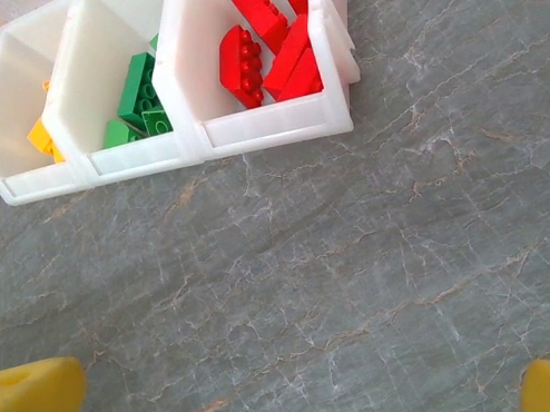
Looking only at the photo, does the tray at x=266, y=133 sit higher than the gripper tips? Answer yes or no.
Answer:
Yes.
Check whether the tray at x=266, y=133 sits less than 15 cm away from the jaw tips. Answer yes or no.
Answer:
No.
